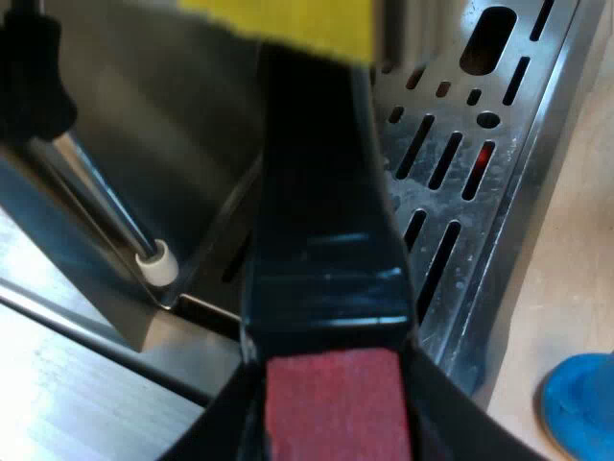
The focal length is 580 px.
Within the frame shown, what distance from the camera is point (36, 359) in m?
0.242

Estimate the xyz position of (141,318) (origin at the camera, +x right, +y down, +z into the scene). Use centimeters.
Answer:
(-7.0, 2.9, 23.5)

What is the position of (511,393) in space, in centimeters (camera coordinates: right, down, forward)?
(9.0, 6.8, 26.7)

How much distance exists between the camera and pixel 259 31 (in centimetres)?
6.5

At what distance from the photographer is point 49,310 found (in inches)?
9.96

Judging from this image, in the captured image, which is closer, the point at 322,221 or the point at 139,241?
the point at 322,221

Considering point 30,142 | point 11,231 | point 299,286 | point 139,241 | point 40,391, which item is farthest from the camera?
point 11,231

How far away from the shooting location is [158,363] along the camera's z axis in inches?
9.27

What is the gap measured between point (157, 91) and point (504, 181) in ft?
0.506

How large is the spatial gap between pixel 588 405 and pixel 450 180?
0.110 meters

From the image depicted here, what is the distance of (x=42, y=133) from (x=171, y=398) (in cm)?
12.0

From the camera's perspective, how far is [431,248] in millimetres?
247

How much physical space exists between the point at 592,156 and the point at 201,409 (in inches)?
10.20

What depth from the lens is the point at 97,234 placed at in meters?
0.197

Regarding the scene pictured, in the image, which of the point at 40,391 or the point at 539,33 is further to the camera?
the point at 539,33

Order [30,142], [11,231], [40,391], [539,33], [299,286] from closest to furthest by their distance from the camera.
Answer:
[299,286] < [30,142] < [40,391] < [11,231] < [539,33]

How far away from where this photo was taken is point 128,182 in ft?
0.651

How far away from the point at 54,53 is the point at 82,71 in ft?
0.084

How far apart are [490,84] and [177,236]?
0.570ft

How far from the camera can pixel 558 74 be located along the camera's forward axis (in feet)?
0.967

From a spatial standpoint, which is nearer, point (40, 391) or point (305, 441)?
point (305, 441)

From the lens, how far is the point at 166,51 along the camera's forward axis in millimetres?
197

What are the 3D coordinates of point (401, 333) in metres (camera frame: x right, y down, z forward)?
(0.012, 0.013, 0.084)
